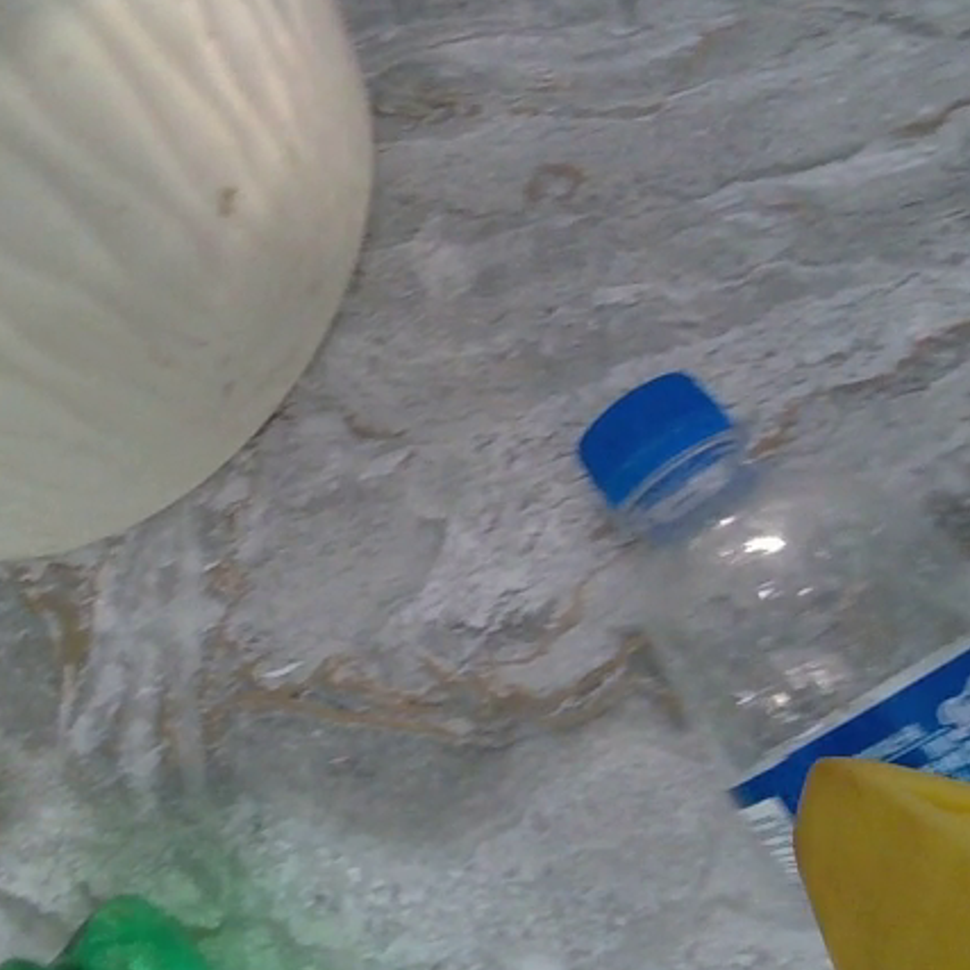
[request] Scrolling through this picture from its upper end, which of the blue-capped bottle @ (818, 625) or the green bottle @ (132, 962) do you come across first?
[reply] the blue-capped bottle
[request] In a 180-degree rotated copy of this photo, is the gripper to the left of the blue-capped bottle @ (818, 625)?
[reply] no
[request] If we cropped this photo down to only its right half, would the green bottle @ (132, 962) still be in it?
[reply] no
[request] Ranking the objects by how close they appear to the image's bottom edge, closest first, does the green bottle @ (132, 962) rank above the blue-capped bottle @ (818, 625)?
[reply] yes
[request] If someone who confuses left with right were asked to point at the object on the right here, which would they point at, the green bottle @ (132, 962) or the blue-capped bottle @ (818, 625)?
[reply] the green bottle
